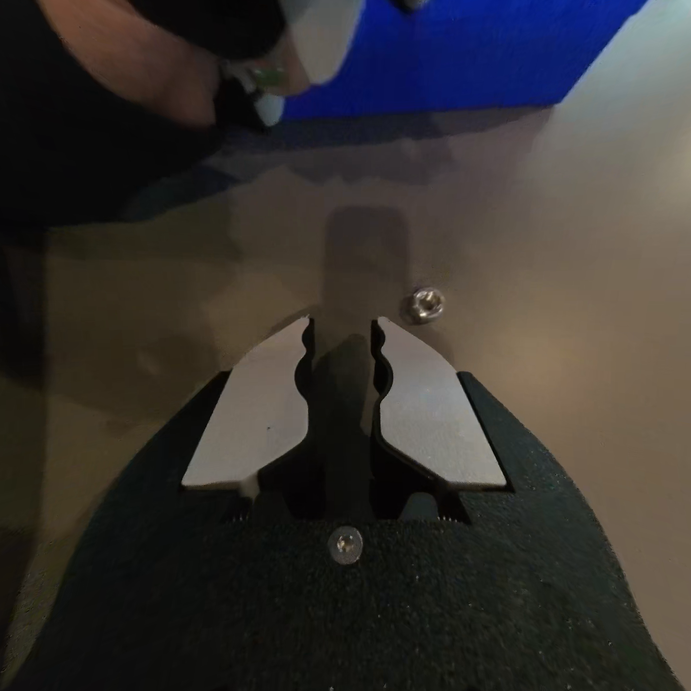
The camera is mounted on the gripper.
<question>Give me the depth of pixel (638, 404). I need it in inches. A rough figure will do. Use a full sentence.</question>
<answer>The camera sees pixel (638, 404) at a depth of 6 in.</answer>
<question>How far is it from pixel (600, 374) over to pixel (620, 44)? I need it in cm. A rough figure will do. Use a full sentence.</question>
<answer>The real-world distance between pixel (600, 374) and pixel (620, 44) is approximately 30 cm.</answer>
